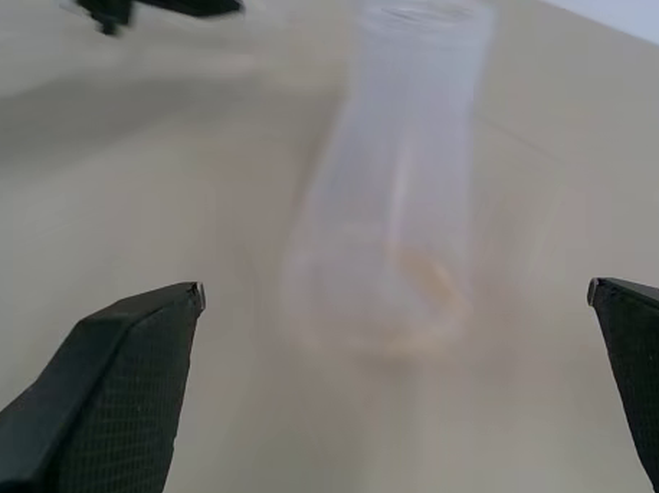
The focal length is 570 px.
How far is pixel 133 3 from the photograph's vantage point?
352 millimetres

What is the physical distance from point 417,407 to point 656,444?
141mm

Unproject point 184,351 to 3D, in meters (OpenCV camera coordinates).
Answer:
(-0.023, 0.017, 0.092)

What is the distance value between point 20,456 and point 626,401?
3.28 inches

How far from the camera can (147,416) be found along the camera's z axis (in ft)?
0.252

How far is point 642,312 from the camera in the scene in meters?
0.081

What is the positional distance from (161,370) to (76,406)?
0.020 metres

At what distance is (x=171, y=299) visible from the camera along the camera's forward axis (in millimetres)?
87

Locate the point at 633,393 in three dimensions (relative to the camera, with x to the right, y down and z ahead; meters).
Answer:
(0.047, 0.023, 0.083)

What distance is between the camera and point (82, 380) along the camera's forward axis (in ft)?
0.214

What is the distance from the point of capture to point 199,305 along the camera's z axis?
99 mm

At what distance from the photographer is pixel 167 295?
0.090 metres

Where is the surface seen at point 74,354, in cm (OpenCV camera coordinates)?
(-3.0, 1.3, 6.9)

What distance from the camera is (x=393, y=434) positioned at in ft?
0.666

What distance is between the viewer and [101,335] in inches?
2.84
